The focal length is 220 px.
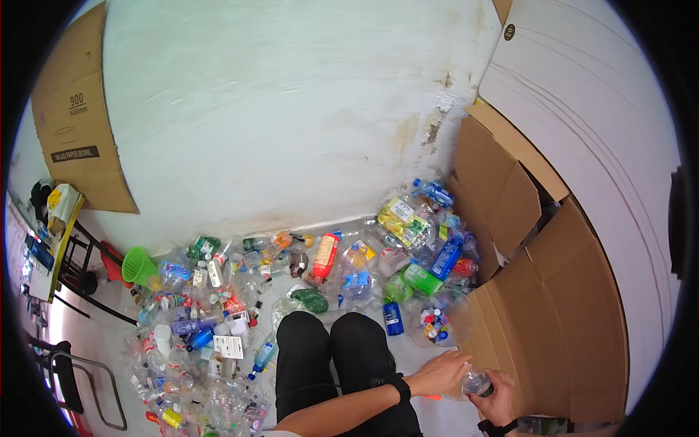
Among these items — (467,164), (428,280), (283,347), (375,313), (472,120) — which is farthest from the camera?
(375,313)

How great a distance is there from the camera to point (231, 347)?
0.743m

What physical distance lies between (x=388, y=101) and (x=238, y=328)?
3.464 ft

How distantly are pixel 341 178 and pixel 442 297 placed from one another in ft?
2.156

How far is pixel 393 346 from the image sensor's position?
2.662 ft

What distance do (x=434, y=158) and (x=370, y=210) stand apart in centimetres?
38.9

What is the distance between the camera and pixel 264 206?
2.946 feet

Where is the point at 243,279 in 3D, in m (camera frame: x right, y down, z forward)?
(-0.499, 0.272, 0.969)

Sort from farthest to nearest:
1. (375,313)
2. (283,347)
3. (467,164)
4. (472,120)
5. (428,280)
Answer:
1. (375,313)
2. (428,280)
3. (467,164)
4. (472,120)
5. (283,347)

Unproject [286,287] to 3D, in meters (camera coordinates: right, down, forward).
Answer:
(-0.285, 0.303, 0.993)

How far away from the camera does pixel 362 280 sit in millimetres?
832

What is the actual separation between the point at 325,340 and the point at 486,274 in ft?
2.345

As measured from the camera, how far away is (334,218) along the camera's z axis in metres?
1.046

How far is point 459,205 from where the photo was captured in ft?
2.921

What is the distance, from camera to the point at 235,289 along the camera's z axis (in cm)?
90.0

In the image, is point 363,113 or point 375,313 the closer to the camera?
point 363,113

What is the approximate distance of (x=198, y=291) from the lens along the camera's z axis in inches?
31.76

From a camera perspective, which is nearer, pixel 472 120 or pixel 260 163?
pixel 472 120

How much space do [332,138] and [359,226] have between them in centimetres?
52.5

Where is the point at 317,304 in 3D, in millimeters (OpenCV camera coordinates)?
(-126, 344, 887)

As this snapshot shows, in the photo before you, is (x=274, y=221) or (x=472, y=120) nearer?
(x=472, y=120)

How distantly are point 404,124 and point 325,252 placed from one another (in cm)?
60.3

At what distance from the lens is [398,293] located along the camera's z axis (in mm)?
872
